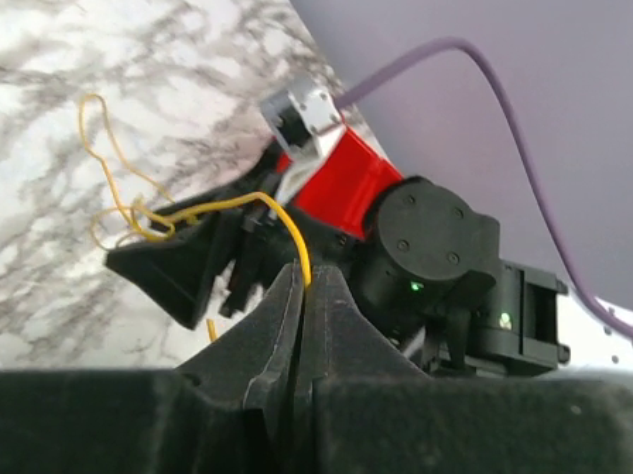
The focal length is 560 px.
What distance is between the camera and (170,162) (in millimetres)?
637

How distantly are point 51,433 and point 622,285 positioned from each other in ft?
2.836

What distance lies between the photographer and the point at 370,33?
31.88 inches

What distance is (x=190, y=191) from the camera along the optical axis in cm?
64.2

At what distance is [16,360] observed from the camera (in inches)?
19.64

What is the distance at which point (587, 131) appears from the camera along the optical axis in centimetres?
69.3

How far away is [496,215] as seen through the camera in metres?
0.839

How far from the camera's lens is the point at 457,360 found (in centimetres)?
34.3

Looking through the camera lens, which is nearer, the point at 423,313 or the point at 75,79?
the point at 423,313

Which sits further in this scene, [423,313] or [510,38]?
[510,38]

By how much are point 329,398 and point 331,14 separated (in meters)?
0.875

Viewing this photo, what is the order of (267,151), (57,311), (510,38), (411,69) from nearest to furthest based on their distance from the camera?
(267,151), (57,311), (510,38), (411,69)

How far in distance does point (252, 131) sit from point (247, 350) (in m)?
0.649

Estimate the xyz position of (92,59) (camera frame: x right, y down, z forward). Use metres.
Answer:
(-0.250, -0.198, 0.615)

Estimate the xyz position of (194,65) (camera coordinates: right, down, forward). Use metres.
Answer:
(-0.154, -0.216, 0.691)

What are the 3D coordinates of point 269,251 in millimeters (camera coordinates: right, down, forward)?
(-29, 9, 341)

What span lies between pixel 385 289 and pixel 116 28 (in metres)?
0.510

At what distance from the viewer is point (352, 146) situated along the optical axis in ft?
2.351

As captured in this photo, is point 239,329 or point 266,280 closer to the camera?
point 239,329

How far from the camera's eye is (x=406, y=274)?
0.932 feet

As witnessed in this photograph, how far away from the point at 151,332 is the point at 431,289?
36.8 centimetres

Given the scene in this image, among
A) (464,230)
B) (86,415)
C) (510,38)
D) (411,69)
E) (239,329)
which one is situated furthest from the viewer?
(411,69)

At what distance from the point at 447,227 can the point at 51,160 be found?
17.20 inches
